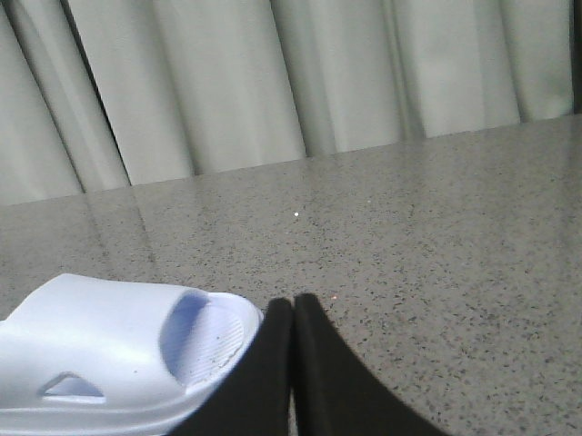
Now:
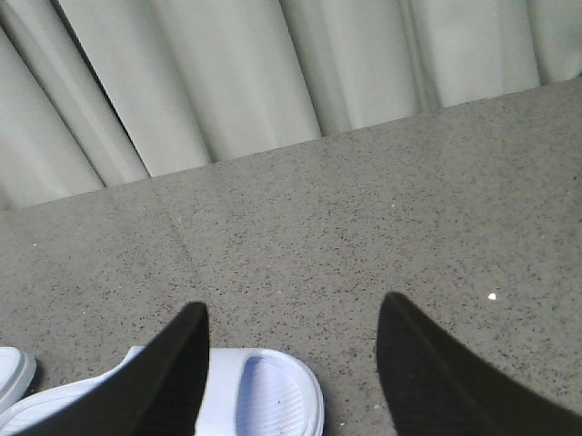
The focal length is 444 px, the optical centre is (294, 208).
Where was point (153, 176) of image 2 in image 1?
[134, 184]
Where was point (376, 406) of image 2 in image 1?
hidden
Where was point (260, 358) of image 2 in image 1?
[206, 301]
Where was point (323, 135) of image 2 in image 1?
[308, 156]
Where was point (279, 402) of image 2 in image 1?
[218, 338]
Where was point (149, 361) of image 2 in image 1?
on the gripper
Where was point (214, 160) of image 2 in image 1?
[197, 173]
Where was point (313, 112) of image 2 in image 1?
[300, 132]
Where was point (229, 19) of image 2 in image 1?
[227, 35]
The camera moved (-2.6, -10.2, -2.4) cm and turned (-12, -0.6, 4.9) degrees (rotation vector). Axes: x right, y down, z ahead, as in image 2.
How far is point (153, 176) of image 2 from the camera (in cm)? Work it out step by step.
Match in image 1: (134, 184)
Lens distortion: small
Without the rotation = (134, 184) rotated by (12, 0.6, -4.9) degrees = (129, 103)
Disparity in y = 103 - 176 = -73 px
Pixels from centre = 103 - 208 = -105 px
Depth = (focal length × move down - pixels from centre × move ahead) / disparity = (444 × (-10.2) - (-105) × (-2.4)) / (-73) = (-4528.8 - 252) / (-73) = -4780.8 / (-73) = 65.5 cm
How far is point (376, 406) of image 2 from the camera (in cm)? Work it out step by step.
Match in image 1: hidden, so can't triangulate
Depth ≈ 28.3 cm
